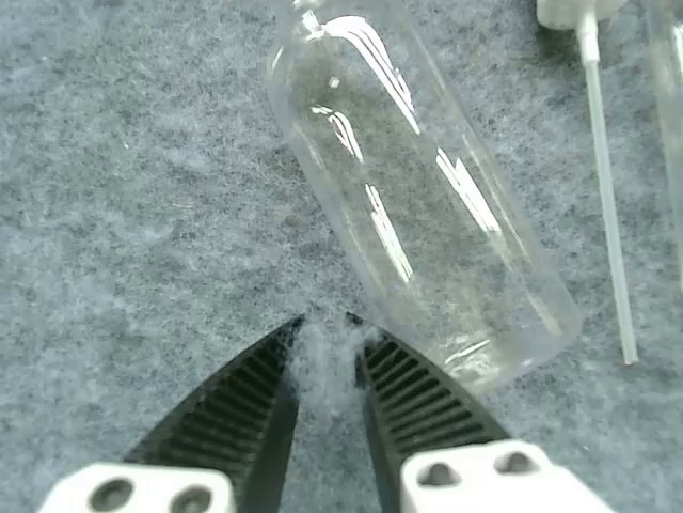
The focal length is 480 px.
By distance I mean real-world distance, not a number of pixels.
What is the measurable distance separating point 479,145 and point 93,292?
12.2 centimetres

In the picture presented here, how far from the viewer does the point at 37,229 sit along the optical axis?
146 millimetres

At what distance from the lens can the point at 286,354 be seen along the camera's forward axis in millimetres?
116

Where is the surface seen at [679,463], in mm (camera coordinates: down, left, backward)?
(56, -91, -129)

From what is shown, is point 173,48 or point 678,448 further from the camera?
point 173,48

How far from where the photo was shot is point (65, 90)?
0.150 metres

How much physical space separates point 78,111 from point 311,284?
9.0cm

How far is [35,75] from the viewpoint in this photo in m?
0.152

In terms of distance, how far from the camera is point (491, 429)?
0.285 ft

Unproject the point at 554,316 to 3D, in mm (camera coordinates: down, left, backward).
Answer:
(17, -59, -135)

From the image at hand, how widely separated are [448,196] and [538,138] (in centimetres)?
3.1

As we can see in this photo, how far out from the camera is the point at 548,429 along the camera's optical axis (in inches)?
5.19

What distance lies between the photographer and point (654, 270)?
0.135 m

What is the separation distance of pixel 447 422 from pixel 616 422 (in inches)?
2.74

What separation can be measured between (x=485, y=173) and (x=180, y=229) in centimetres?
9.1

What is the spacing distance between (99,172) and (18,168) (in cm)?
2.6

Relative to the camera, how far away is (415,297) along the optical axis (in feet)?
0.451

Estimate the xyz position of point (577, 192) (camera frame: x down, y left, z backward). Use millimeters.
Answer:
(-18, -67, -138)

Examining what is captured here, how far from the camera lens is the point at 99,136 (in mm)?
148
